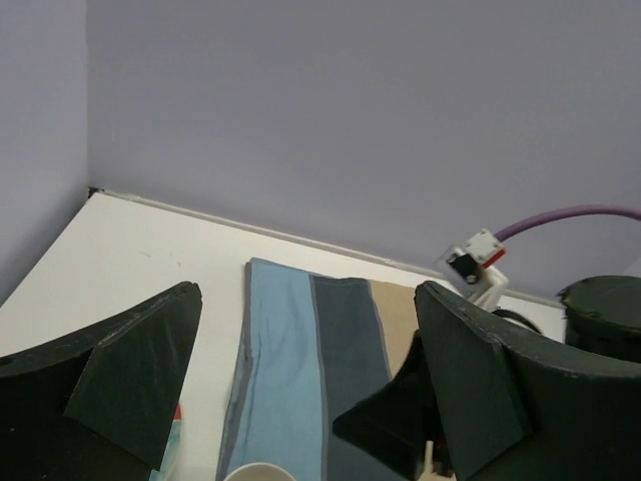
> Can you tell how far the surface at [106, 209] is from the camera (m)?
Estimated at 0.682 metres.
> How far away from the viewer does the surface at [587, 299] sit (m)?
About 0.207 metres.
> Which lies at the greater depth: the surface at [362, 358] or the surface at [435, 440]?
That would be the surface at [362, 358].
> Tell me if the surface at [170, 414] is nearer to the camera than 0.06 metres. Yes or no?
No
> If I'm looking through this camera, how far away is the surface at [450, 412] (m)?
The depth is 0.115 metres.
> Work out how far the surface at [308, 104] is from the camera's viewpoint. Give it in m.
0.663 metres, roughly.
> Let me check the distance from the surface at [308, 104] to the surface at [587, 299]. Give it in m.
Estimated: 0.554 metres.
